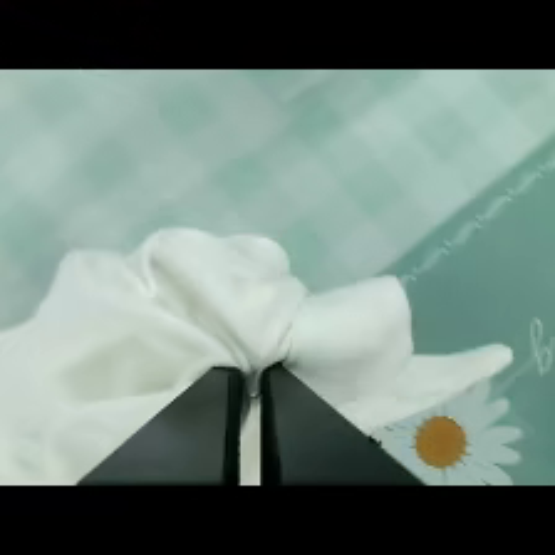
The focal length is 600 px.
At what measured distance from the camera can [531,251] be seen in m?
0.468

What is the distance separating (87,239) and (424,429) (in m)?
0.290

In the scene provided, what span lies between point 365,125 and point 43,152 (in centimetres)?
25.8

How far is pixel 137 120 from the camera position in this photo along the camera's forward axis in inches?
18.72

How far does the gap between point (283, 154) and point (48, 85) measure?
7.76 inches

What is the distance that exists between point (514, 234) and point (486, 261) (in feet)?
0.106

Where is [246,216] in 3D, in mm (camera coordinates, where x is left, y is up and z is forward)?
(9, 55, 464)

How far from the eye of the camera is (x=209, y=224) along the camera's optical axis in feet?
1.511

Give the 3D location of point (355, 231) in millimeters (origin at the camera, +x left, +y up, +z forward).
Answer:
(-76, 43, 466)

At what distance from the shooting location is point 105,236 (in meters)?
0.454

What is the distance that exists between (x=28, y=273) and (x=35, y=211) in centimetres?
4.9

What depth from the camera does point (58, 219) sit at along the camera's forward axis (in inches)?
17.89

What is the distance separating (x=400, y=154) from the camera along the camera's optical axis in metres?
0.481

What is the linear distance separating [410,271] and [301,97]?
0.167 metres

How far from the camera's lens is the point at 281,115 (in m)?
0.483

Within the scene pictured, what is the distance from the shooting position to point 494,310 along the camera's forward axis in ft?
1.504

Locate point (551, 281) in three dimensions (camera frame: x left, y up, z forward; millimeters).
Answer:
(-229, 4, 465)

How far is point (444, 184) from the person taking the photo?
0.476 meters
